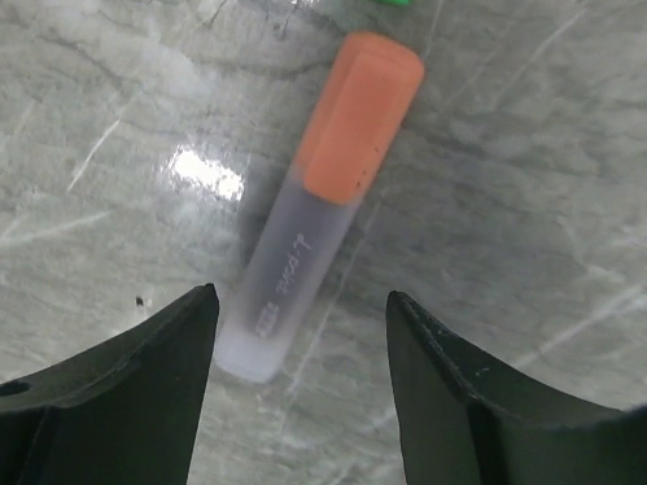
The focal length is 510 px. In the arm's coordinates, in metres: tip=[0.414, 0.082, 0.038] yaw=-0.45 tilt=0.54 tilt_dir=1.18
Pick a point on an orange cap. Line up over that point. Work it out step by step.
Orange cap: at (384, 74)
Where the gripper would land: (303, 290)
Error right in the image ≈ 0.021 m
Error up in the image ≈ 0.064 m
Image right, in the arm's axes = (cos(yaw), sin(yaw)) = (cos(-0.45), sin(-0.45)) = (0.900, -0.435)
Image up, in the arm's axes = (-sin(yaw), cos(yaw)) = (0.435, 0.900)
Move = error right * image right + error up * image up = 0.021 * (0.900, -0.435) + 0.064 * (0.435, 0.900) = (0.047, 0.048) m
Goal = tip + move = (0.414, 0.082) + (0.047, 0.048) = (0.461, 0.130) m
Length of the move = sqrt(0.047^2 + 0.048^2) = 0.067 m
Lined up already (within 0.02 m)? 0.067 >= 0.02, so no
